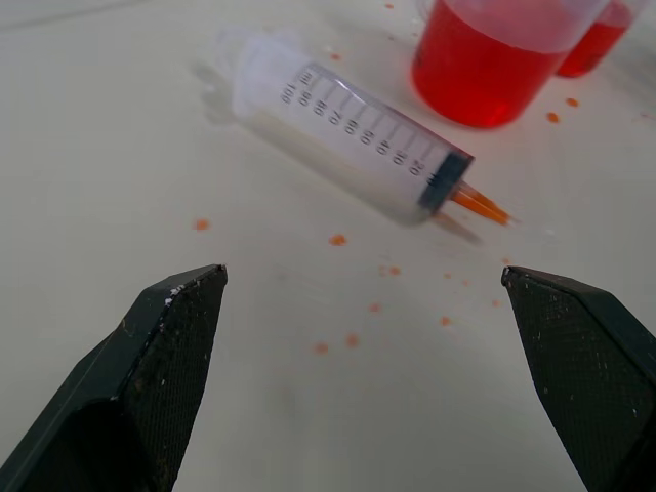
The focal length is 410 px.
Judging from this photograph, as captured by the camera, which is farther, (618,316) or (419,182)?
(419,182)

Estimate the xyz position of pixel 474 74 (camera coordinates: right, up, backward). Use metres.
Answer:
(0.081, 0.097, -0.223)

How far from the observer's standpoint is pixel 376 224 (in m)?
0.19

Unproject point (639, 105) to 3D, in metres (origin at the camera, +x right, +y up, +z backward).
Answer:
(0.232, 0.107, -0.297)

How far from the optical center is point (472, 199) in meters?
0.21

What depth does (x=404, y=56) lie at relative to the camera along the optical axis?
0.27m

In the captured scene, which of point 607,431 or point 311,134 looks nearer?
point 607,431

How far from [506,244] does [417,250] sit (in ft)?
0.16

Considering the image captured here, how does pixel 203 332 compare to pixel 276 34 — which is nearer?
pixel 203 332

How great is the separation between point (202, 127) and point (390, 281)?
121mm

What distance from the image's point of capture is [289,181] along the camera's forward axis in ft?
0.65

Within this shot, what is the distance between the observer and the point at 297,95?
20.9 centimetres

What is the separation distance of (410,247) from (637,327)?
12.4cm

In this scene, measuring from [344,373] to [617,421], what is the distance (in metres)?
0.09

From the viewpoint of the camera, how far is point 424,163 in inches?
7.72

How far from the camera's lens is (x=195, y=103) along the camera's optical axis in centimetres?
21.1

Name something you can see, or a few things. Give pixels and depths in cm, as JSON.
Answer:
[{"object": "syringe", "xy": [349, 138], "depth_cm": 20.6}]

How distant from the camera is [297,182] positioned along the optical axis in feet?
0.65
